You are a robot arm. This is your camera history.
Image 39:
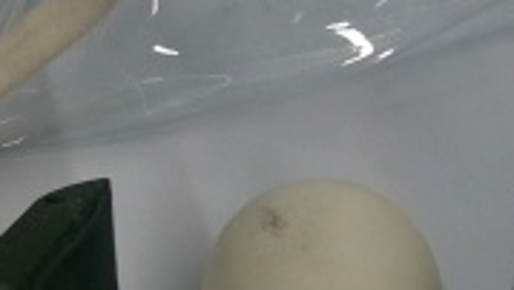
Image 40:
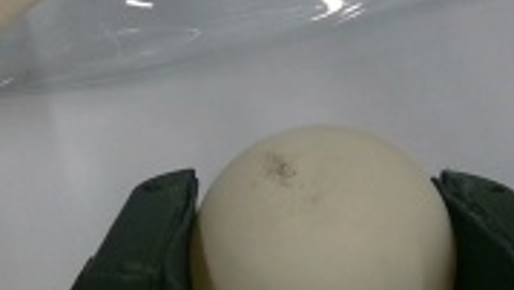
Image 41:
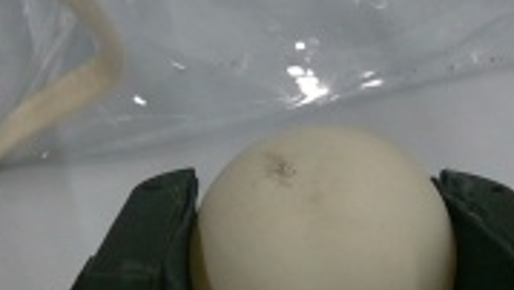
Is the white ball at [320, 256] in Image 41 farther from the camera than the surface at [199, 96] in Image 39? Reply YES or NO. NO
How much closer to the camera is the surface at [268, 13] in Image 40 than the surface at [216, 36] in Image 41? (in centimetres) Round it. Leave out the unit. 7
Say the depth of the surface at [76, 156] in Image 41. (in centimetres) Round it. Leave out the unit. 20
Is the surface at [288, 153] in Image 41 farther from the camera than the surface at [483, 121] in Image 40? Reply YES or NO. NO
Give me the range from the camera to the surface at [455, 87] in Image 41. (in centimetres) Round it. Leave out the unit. 23
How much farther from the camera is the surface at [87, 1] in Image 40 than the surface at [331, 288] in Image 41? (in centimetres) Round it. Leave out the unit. 9
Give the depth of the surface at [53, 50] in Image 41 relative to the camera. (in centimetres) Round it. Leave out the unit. 22
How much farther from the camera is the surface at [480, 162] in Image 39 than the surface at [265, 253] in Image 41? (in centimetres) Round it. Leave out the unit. 7
